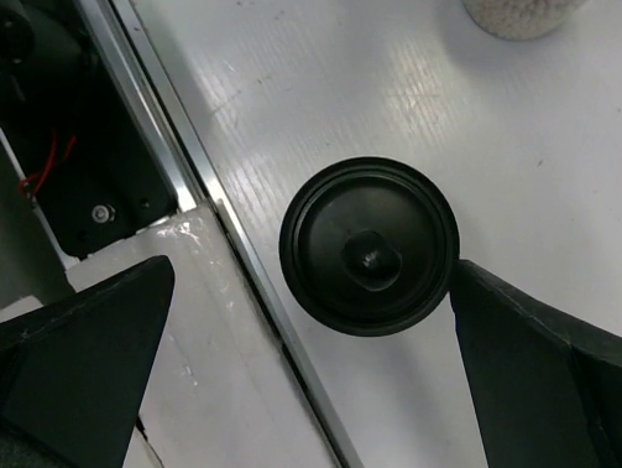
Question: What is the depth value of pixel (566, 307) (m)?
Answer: ~0.264 meters

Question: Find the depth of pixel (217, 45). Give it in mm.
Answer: ~270 millimeters

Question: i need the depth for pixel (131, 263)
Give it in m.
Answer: ~0.278 meters

